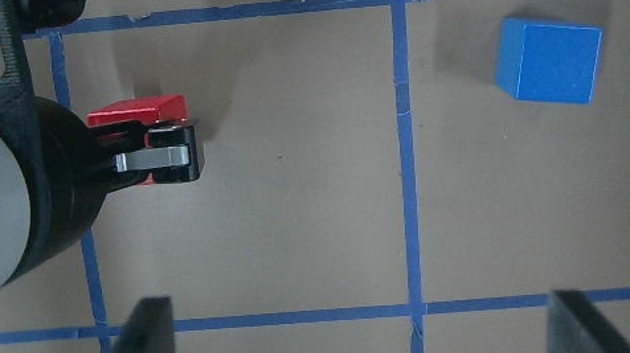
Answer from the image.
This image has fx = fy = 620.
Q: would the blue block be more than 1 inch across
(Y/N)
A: Y
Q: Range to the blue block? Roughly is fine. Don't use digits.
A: fifteen inches
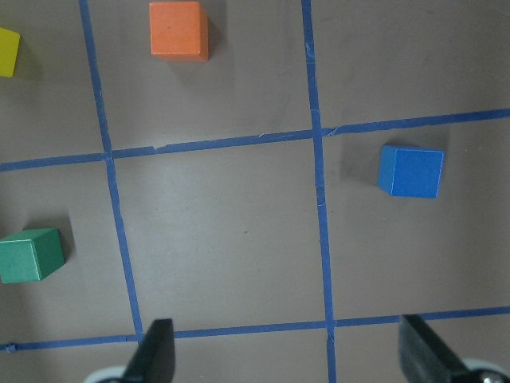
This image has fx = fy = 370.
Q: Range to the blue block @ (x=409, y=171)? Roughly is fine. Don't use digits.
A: fifteen inches
